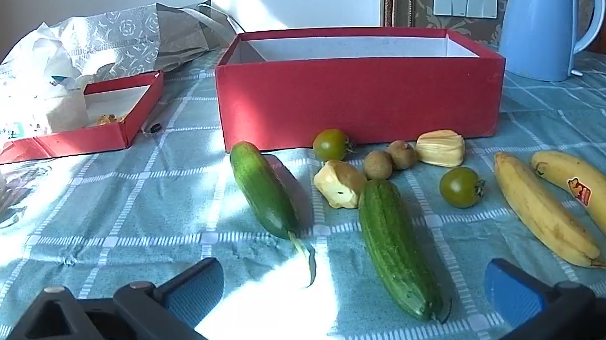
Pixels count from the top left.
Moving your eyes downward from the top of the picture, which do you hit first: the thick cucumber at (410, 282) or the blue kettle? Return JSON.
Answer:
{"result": "the blue kettle"}
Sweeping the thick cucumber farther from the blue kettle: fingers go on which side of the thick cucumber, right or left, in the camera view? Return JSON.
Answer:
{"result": "right"}
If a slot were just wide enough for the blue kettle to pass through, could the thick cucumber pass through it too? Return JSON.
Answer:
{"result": "yes"}
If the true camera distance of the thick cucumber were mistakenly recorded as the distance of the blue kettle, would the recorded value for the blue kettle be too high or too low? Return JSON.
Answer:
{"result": "too low"}
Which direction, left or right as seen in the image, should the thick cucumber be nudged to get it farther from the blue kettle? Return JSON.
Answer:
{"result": "left"}
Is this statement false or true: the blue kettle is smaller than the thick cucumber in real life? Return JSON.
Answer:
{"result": "false"}
